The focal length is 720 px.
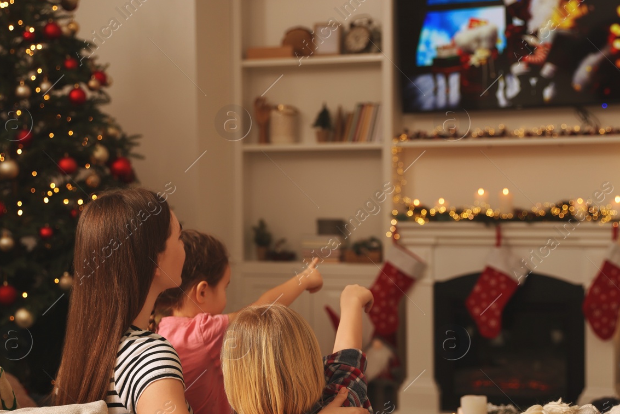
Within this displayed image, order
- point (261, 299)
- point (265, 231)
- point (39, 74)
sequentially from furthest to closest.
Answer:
1. point (265, 231)
2. point (39, 74)
3. point (261, 299)

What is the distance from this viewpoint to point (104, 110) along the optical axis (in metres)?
4.09

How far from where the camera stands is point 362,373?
135cm

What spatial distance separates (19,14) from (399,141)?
2007 mm

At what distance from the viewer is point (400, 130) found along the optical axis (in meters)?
4.30

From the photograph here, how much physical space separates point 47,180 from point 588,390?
2.79 meters

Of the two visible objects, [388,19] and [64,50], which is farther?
[388,19]

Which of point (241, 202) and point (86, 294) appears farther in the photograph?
point (241, 202)

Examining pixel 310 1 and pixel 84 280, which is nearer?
pixel 84 280

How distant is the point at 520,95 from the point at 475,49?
36cm

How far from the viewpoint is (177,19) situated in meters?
3.96

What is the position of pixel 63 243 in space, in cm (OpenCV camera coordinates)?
(-104, 15, 306)

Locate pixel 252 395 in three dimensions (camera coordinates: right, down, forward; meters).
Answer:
(-0.09, 0.31, 1.18)

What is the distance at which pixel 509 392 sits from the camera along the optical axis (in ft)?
12.1

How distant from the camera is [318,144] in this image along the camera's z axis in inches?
167

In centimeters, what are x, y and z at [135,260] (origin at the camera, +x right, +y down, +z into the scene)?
(-33, 10, 136)

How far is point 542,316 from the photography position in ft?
12.2

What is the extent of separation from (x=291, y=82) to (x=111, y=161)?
153cm

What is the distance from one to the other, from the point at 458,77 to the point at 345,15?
82cm

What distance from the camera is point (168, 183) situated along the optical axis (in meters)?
3.98

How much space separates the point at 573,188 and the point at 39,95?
281 cm

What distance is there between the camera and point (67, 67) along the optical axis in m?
3.15

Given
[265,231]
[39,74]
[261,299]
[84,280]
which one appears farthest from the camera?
[265,231]
